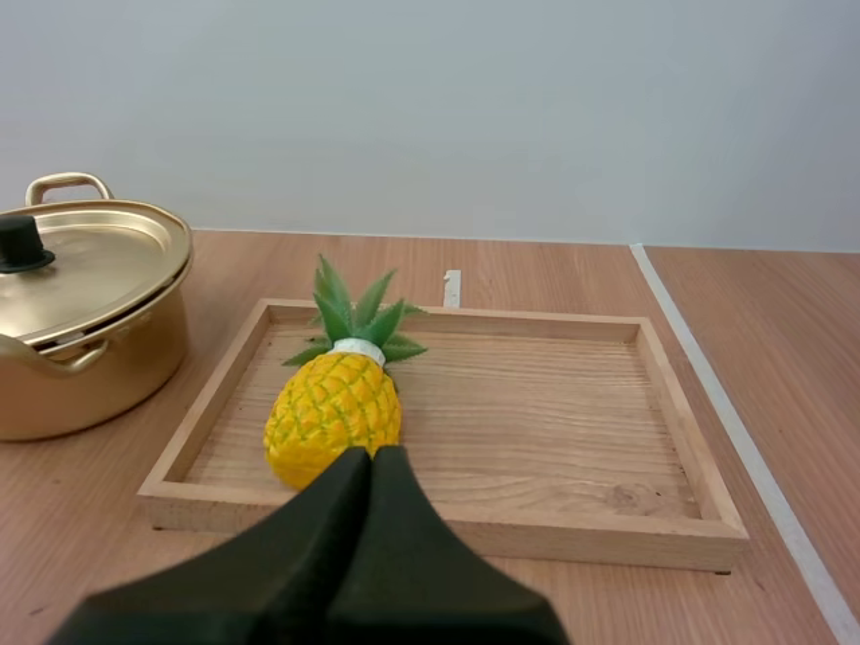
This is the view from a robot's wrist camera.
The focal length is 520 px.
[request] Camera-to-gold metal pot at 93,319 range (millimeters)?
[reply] Close to 248 mm.
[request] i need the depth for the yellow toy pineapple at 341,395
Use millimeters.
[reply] About 219 mm from the camera.
